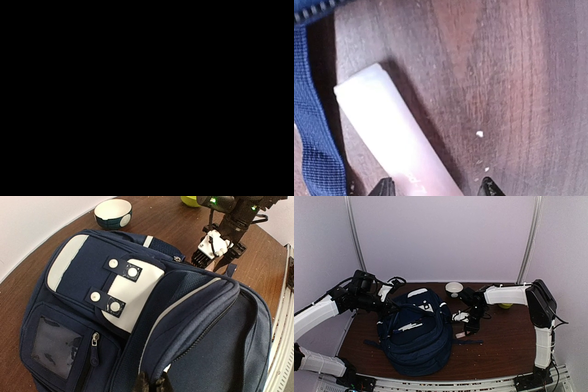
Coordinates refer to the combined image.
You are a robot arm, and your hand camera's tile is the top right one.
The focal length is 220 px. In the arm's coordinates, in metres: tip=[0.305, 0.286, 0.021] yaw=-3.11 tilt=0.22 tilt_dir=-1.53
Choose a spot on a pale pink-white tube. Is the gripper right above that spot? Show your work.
Pale pink-white tube: pixel (396, 143)
Going straight down, the gripper lands at: (435, 188)
Error right in the picture ~ -0.016 m
Error up in the picture ~ 0.026 m
Picture right, in the arm's axes = (cos(yaw), sin(yaw)) = (cos(-3.11), sin(-3.11)) = (-1.000, -0.032)
Picture up, in the arm's axes = (-sin(yaw), cos(yaw)) = (0.032, -1.000)
Move = error right * picture right + error up * picture up = -0.016 * (-1.000, -0.032) + 0.026 * (0.032, -1.000) = (0.017, -0.025) m
New position = tip + move = (0.305, 0.286) + (0.017, -0.025) = (0.322, 0.261) m
Length of the move = sqrt(0.017**2 + (-0.025)**2) = 0.030 m
Lined up (within 0.02 m)? 0.030 >= 0.02, so no
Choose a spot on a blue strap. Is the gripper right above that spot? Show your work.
Blue strap: pixel (307, 130)
Going straight down, the gripper lands at: (435, 188)
Error right in the picture ~ -0.063 m
Error up in the picture ~ 0.025 m
Picture right, in the arm's axes = (cos(yaw), sin(yaw)) = (cos(-3.11), sin(-3.11)) = (-1.000, -0.032)
Picture up, in the arm's axes = (-sin(yaw), cos(yaw)) = (0.032, -1.000)
Move = error right * picture right + error up * picture up = -0.063 * (-1.000, -0.032) + 0.025 * (0.032, -1.000) = (0.064, -0.023) m
New position = tip + move = (0.305, 0.286) + (0.064, -0.023) = (0.369, 0.263) m
Length of the move = sqrt(0.064**2 + (-0.023)**2) = 0.068 m
Lined up (within 0.02 m)? 0.068 >= 0.02, so no
